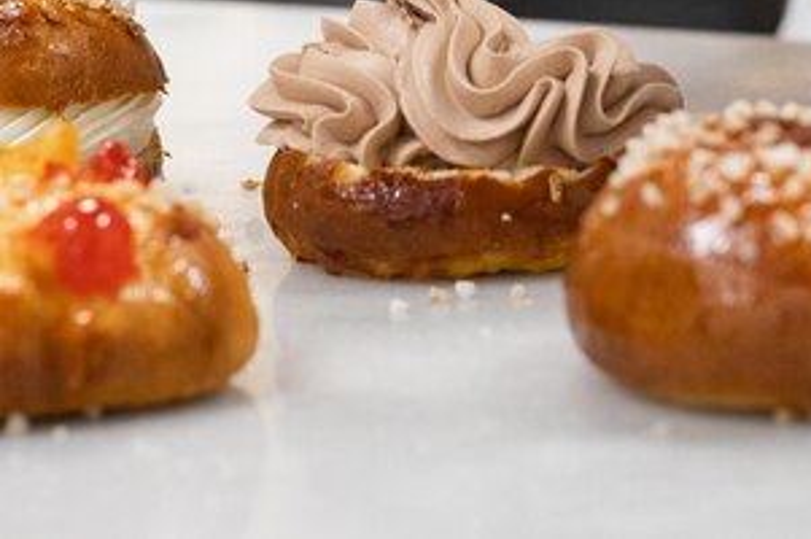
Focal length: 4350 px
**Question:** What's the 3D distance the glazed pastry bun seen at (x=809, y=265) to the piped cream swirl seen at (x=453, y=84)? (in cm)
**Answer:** 14.0 centimeters.

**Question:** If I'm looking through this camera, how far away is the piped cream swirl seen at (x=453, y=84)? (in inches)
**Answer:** 35.9 inches.

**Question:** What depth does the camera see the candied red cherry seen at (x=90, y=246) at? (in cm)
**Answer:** 81.2 centimeters.

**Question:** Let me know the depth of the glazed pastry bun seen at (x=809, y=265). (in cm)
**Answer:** 79.0 centimeters.

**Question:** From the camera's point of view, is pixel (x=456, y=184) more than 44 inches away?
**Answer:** No.

